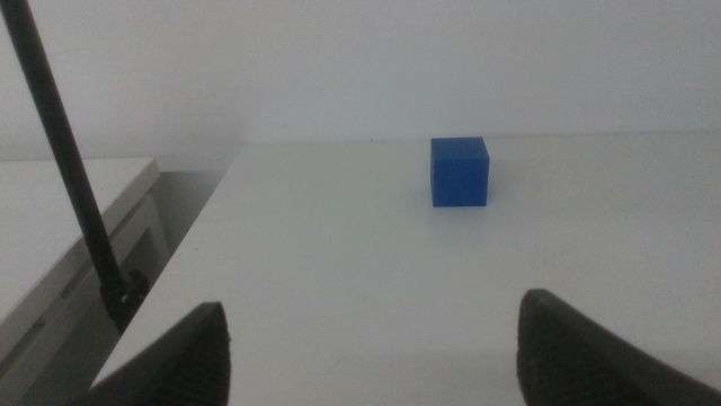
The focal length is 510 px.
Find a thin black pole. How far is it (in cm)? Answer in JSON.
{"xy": [94, 241], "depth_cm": 44.3}
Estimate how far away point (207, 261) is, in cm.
42.9
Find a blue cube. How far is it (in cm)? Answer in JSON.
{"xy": [459, 153], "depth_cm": 45.7}
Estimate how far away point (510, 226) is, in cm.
45.1
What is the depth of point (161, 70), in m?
0.603
